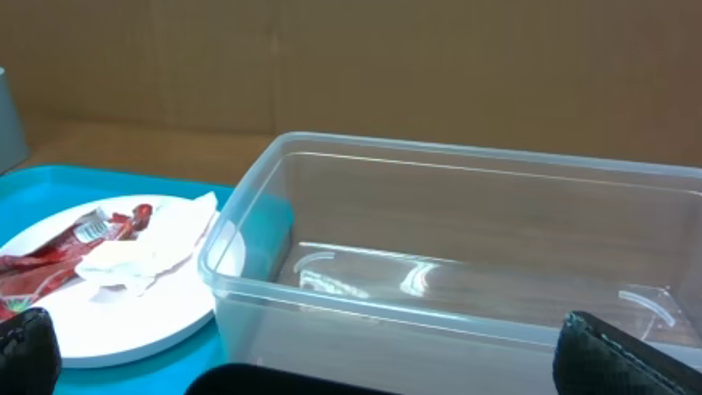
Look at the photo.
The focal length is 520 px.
how far left or right do the fingers have to go to be in line with the round plate located at <118, 326>
I need it in cm. Left: 12.4 centimetres.
How much more forward travel do the fingers need to be level with the round plate located at <118, 326>? I need it in cm. 19.1 centimetres.
